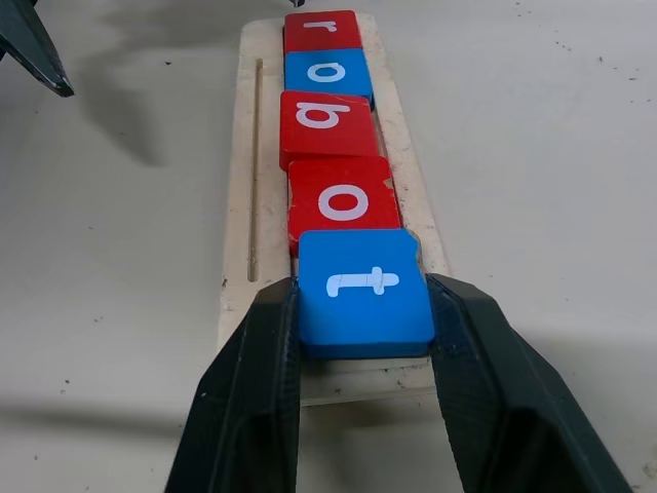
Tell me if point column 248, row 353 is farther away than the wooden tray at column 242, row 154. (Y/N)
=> N
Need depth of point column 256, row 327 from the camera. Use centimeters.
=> I'd say 7.3 cm.
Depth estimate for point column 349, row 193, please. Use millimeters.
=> The camera is 117 mm from point column 349, row 193.
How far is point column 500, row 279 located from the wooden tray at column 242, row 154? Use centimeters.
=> It's about 8.9 cm.
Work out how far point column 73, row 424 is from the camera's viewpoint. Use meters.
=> 0.094 m, roughly.
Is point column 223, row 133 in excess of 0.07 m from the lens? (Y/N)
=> Y
